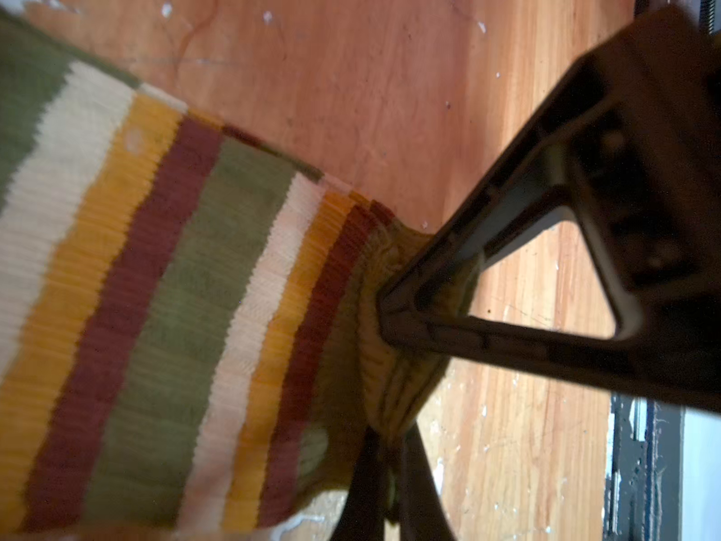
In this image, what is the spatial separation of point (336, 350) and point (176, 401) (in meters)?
0.041

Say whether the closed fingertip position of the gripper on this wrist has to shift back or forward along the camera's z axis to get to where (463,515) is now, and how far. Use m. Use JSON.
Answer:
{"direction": "forward", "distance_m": 0.032}

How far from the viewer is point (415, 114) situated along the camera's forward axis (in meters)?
0.119

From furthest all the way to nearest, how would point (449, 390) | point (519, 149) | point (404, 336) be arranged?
point (449, 390)
point (404, 336)
point (519, 149)

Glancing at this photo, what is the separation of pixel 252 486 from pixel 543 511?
15.1 centimetres

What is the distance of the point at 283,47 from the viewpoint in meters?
0.098

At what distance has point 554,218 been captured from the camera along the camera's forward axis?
8.9cm

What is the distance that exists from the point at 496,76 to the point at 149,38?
0.138 m

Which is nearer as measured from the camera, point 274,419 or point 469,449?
point 274,419

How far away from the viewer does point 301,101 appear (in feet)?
0.330

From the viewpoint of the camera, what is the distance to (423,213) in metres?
0.121

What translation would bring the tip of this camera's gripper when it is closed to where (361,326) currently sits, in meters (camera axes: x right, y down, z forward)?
(-0.008, -0.032, 0.000)

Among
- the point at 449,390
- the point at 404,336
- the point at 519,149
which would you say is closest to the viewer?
the point at 519,149

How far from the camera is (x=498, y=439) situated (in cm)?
13.7

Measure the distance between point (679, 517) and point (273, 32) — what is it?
1.310 ft

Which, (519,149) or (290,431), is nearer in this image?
(519,149)

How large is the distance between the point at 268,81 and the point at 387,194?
5.1 centimetres

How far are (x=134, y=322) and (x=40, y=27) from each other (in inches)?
2.63

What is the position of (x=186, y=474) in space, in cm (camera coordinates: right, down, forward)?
(-4.2, 4.6, 8.0)

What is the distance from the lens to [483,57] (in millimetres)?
137

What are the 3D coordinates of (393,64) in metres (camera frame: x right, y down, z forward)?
(0.014, -0.075, 0.116)

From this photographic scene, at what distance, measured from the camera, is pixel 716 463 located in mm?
262

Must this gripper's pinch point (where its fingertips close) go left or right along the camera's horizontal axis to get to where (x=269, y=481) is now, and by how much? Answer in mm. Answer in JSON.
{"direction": "left", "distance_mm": 33}

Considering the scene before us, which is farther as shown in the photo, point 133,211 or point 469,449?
point 469,449

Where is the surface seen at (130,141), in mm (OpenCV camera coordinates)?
(-53, -28, 75)

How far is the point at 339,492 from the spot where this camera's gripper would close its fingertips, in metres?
0.028

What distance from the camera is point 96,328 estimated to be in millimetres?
73
